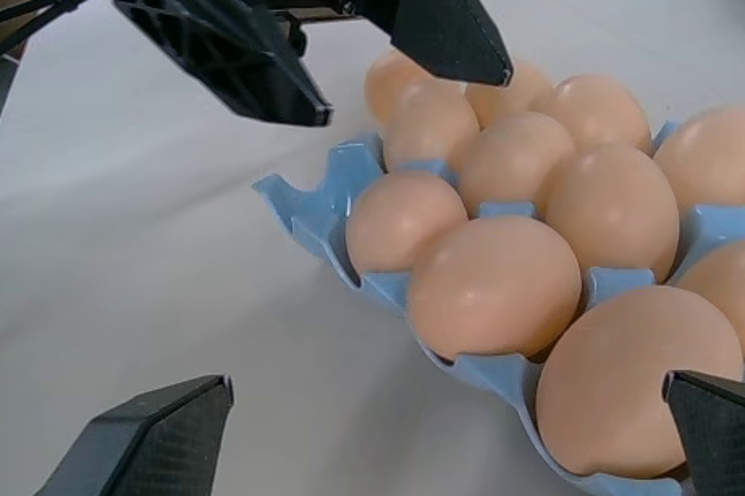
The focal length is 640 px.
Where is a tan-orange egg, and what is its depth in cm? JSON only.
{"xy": [613, 210], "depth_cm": 16.9}
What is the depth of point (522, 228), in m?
0.163
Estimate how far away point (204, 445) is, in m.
0.092
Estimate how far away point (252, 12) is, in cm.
15.5
